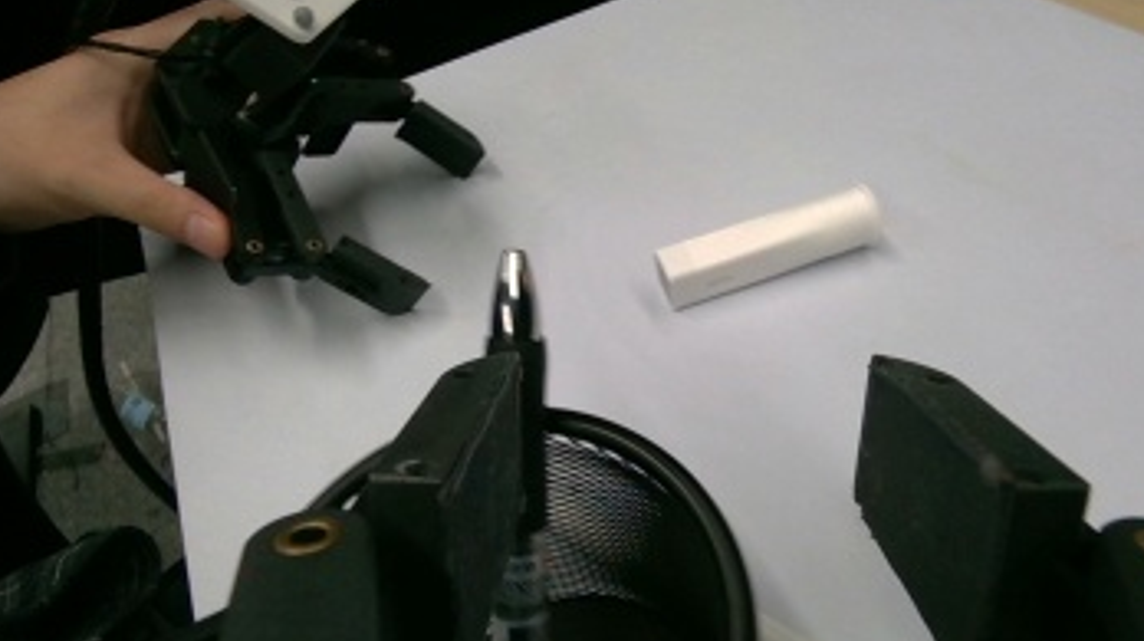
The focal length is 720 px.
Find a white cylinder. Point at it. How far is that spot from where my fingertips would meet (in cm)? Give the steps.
Where the fingertips would meet: pixel (676, 393), depth: about 11.2 cm
White cylinder: pixel (784, 241), depth: about 28.0 cm
Ahead = object depth - fingertip depth = 28.0 - 11.2 = 16.8 cm
Right of the fingertips: about 5.5 cm
Down from the fingertips: about -4.9 cm
Straight-line distance = sqrt(ahead^2 + right^2 + down^2) = sqrt(16.8^2 + 5.5^2 + (-4.9)^2) = 18.3 cm
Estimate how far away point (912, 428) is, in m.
0.086
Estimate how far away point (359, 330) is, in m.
0.303
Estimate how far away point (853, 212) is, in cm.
28.1
